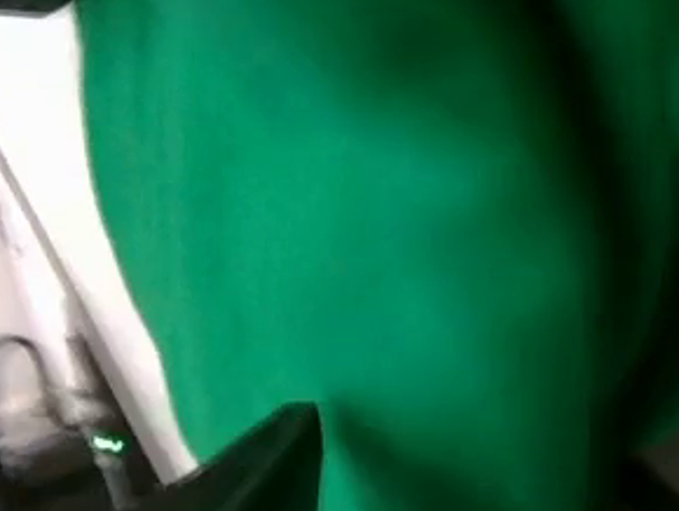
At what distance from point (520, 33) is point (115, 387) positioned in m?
0.556

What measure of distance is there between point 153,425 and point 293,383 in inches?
15.84

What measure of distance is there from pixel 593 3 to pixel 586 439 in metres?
0.048

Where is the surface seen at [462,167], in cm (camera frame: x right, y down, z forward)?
(1.3, -0.9, 9.3)

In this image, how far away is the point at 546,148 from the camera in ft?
0.291

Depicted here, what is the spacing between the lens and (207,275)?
17.8cm

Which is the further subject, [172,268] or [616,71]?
[172,268]

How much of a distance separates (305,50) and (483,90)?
0.019 m

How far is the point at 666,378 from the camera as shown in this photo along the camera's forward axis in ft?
0.335

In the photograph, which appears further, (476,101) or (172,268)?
(172,268)

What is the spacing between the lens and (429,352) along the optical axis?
0.349 feet

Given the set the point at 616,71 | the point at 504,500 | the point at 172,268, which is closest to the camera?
the point at 616,71

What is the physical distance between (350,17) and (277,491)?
61 millimetres

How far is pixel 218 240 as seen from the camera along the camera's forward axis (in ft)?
0.540

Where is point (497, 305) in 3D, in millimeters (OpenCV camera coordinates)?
(17, 5, 96)

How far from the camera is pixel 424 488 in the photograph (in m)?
0.118

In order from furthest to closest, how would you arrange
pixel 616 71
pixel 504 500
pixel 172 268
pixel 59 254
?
pixel 59 254
pixel 172 268
pixel 504 500
pixel 616 71

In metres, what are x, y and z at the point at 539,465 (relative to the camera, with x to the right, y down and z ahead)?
(0.023, 0.024, 0.102)

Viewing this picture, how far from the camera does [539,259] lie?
0.091m

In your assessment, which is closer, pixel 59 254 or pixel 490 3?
pixel 490 3

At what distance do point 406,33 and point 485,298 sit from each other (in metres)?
0.028

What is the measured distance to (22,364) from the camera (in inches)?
32.60

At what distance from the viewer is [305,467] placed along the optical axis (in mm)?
139
